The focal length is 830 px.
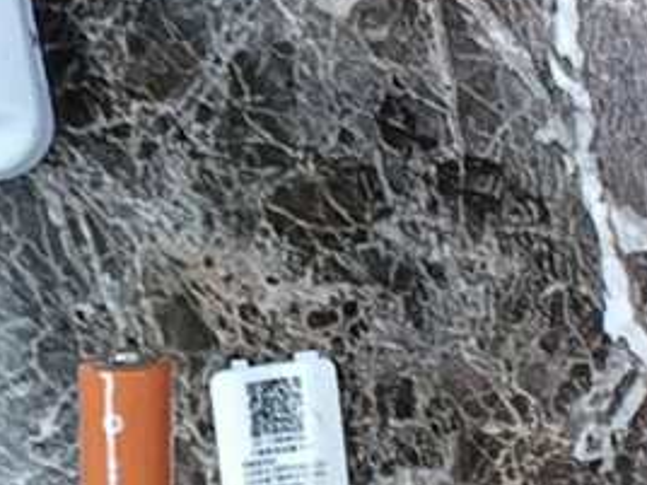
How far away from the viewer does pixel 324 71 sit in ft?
0.518

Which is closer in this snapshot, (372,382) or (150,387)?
(150,387)

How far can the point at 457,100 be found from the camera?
160 mm

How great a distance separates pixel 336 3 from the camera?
15.8 centimetres

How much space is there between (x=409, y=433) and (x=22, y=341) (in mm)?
78

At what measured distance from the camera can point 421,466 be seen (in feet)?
0.523

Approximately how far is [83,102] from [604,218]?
10.6cm

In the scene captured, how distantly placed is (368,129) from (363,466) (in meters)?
0.065

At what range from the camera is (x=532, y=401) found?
0.161 metres

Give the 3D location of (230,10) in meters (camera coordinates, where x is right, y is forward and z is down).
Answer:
(-0.017, 0.156, -0.045)

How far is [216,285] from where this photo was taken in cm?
15.6

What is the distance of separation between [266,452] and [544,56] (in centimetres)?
9.5

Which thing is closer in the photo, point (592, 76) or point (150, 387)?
point (150, 387)

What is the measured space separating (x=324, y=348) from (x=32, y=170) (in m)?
0.066

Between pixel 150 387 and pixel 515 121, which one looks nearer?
pixel 150 387

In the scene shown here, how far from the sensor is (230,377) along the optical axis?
155mm

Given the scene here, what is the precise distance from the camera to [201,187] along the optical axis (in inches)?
6.14

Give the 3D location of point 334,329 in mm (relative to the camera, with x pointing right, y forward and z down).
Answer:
(2, 158, 16)

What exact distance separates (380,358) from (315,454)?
22 millimetres

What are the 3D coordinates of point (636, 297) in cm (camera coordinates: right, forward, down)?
(6.5, 16.3, 1.1)

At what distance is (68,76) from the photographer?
6.05 inches
